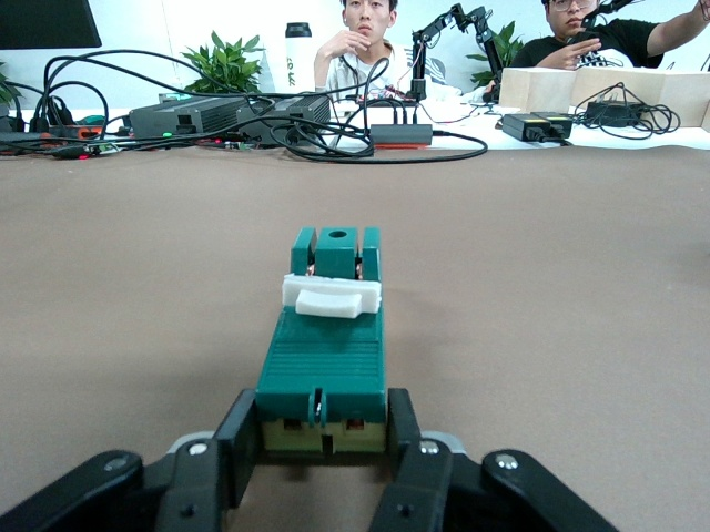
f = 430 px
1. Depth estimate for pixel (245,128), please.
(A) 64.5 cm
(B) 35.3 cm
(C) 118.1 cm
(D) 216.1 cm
A
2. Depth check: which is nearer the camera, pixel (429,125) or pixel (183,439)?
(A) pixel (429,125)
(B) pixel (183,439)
B
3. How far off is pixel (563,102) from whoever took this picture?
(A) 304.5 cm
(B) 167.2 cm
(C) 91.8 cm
C
